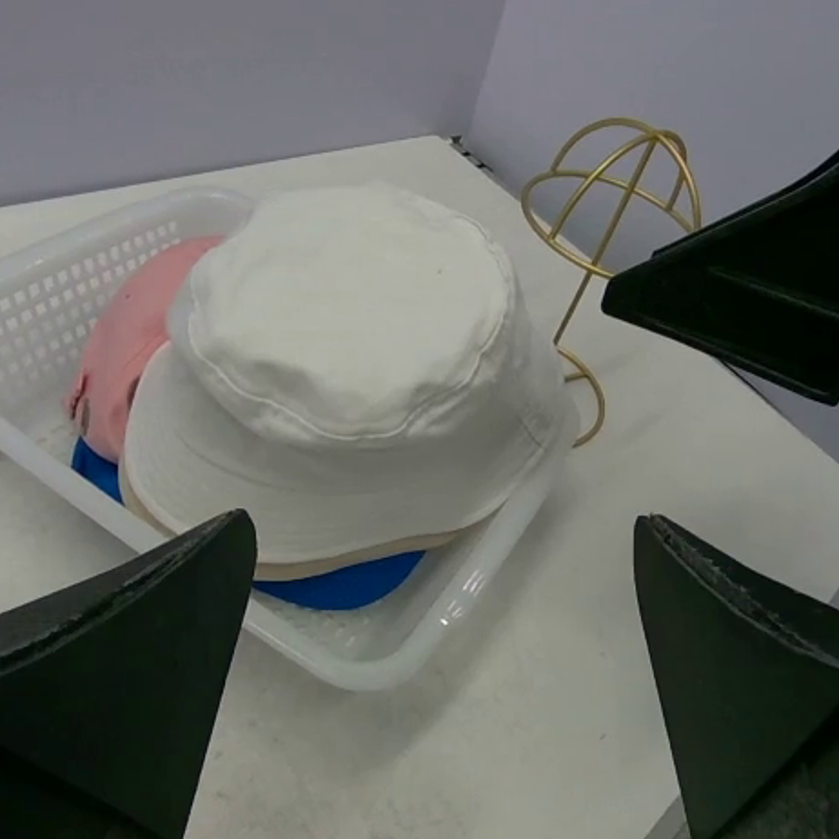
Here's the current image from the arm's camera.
Prompt: Left or right: which lateral move takes the gripper away from the whitish hat near <347, 345>?
(1) right
(2) left
Response: 1

Prompt: Choose right or left: which side of the gripper is the blue cap near <335, 585> on in the image?
(1) left
(2) right
Response: 1

Prompt: In the wrist camera image, does the whitish hat near <347, 345> need to be moved right or left to be at the pink cap near <131, 345>?
(1) left
(2) right
Response: 1

Prompt: If the gripper moves 7 in straight forward, do its fingertips overshoot the position level with the pink cap near <131, 345>?
(1) Yes
(2) No
Response: 2

Prompt: Can you tell me whether moving the gripper 8 in forward would leave its fingertips short of the whitish hat near <347, 345>?
(1) No
(2) Yes
Response: 1

